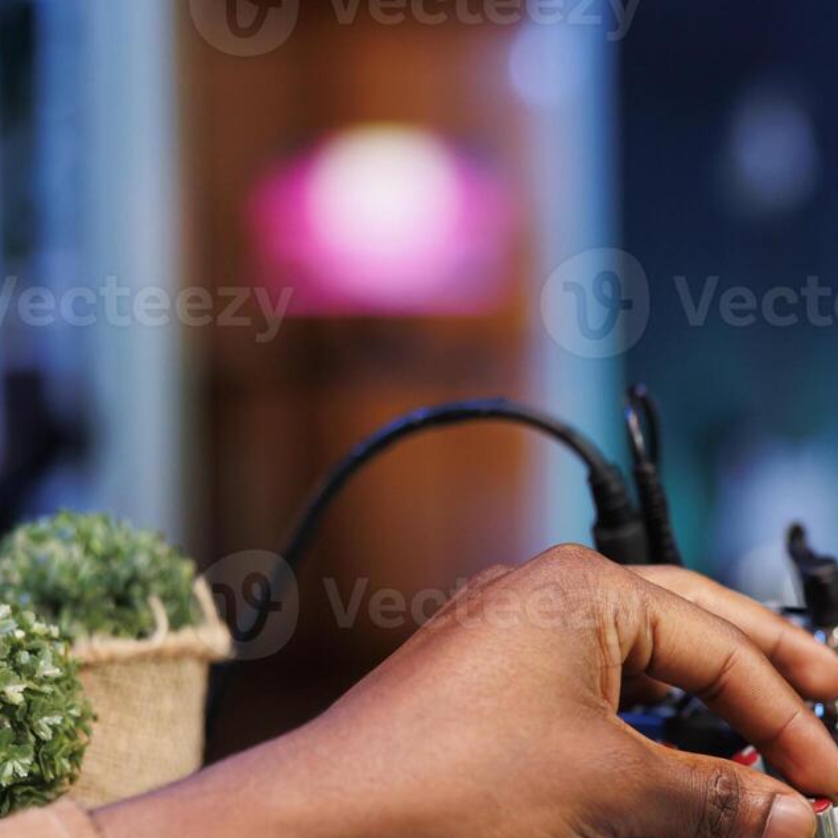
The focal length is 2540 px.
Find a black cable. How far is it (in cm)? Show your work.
Location: (598, 474)
Opposite edges: (232, 624), (605, 458)
Span in pixels = √((605 − 232)² + (624 − 458)²) = 408 px
Actual span ≈ 13.7 cm
Distance from the camera = focal length × actual span / span in pixels = 2540 × 13.7 / 408 = 85.3 cm
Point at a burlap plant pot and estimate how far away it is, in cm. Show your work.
Location: (148, 705)
Opposite edges: (93, 806), (203, 583)
Span in pixels = √((203 − 93)² + (806 − 583)²) = 249 px
Actual span ≈ 8.1 cm
Distance from the camera = focal length × actual span / span in pixels = 2540 × 8.1 / 249 = 82.6 cm
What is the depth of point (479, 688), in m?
0.66
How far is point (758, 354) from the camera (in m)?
1.04
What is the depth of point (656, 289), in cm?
107.7
